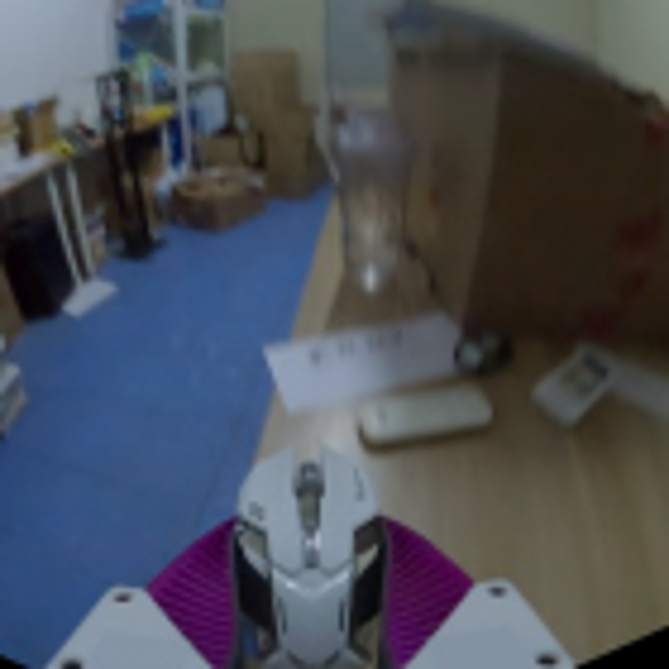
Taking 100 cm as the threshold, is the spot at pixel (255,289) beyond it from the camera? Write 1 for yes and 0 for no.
1
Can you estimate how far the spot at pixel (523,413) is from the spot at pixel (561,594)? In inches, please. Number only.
7.1
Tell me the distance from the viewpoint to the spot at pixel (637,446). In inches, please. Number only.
12.7
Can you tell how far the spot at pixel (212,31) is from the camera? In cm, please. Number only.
275.4
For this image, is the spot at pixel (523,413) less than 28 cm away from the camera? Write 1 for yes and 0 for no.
0
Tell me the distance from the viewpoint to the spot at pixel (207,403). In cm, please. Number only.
135.5
